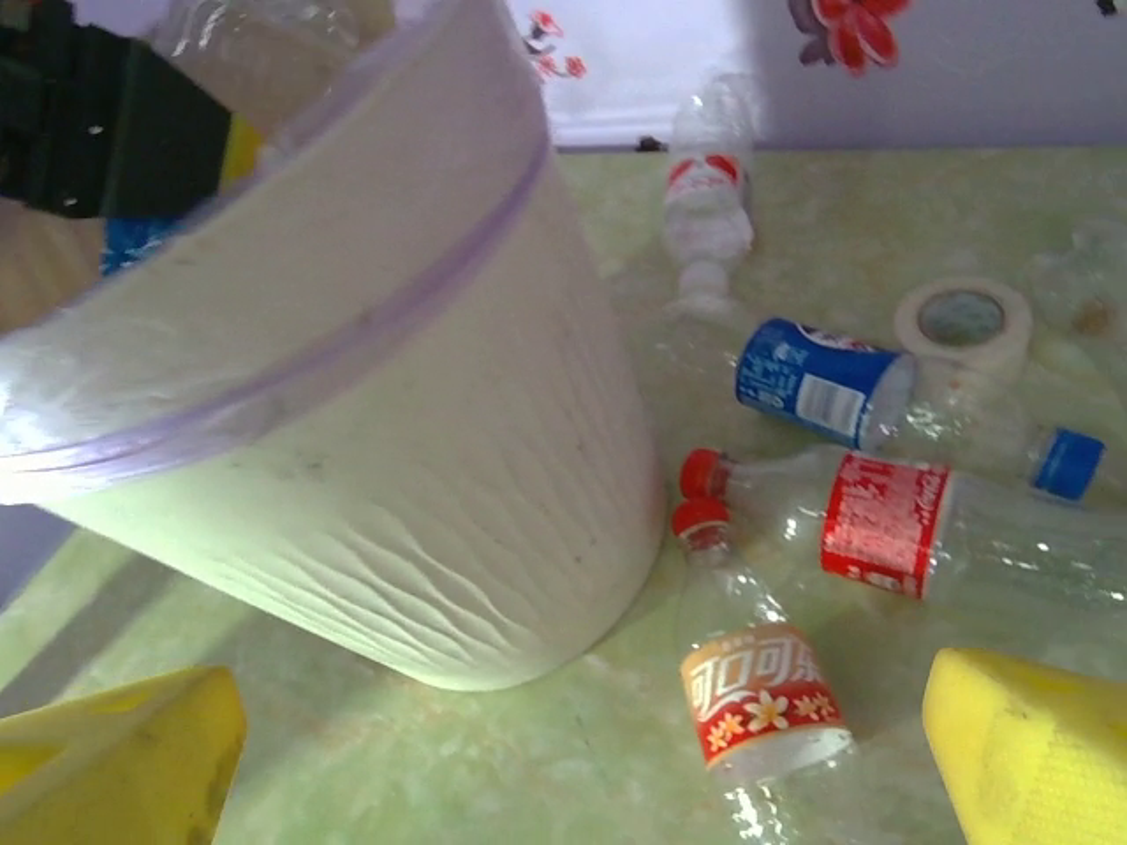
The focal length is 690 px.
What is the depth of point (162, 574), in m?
0.550
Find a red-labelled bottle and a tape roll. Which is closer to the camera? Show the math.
Red-labelled bottle: pixel (897, 521), depth ≈ 29.8 cm
Tape roll: pixel (960, 317), depth ≈ 37.8 cm
Depths: 29.8 < 37.8
Closer to the camera: red-labelled bottle
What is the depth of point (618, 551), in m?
0.348
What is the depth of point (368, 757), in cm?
38.9
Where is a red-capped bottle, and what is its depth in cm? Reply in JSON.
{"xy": [749, 676], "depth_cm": 28.2}
